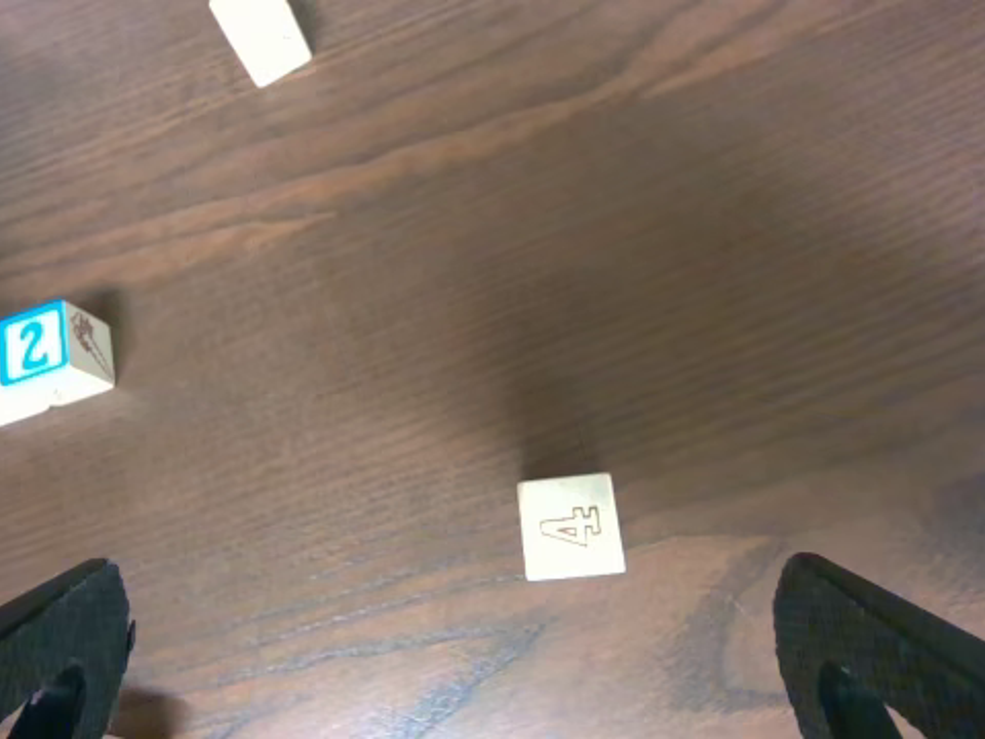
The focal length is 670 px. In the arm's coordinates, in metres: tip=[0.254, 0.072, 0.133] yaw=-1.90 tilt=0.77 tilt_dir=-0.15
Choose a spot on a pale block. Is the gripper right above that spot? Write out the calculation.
Pale block: at (271, 33)
Where the gripper would land: (517, 601)
Gap right in the image: about -0.098 m
Gap up in the image: about 0.237 m
Image right, in the arm's axes = (cos(yaw), sin(yaw)) = (cos(-1.90), sin(-1.90)) = (-0.323, -0.946)
Image up, in the arm's axes = (-sin(yaw), cos(yaw)) = (0.946, -0.323)
Move = gap right * image right + gap up * image up = -0.098 * (-0.323, -0.946) + 0.237 * (0.946, -0.323) = (0.256, 0.016) m
Target = tip + move = (0.254, 0.072) + (0.256, 0.016) = (0.510, 0.088) m
Distance to move = sqrt(0.256^2 + 0.016^2) = 0.256 m
Lined up (within 0.02 m)? 0.256 >= 0.02, so no
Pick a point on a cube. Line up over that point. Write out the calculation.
Cube: at (52, 339)
Where the gripper would land: (517, 601)
Gap right in the image: about -0.173 m
Gap up in the image: about 0.094 m
Image right, in the arm's axes = (cos(yaw), sin(yaw)) = (cos(-1.90), sin(-1.90)) = (-0.323, -0.946)
Image up, in the arm's axes = (-sin(yaw), cos(yaw)) = (0.946, -0.323)
Move = gap right * image right + gap up * image up = -0.173 * (-0.323, -0.946) + 0.094 * (0.946, -0.323) = (0.145, 0.133) m
Target = tip + move = (0.254, 0.072) + (0.145, 0.133) = (0.399, 0.205) m
Distance to move = sqrt(0.145^2 + 0.133^2) = 0.197 m
Already lined up (within 0.02 m)? 0.197 >= 0.02, so no
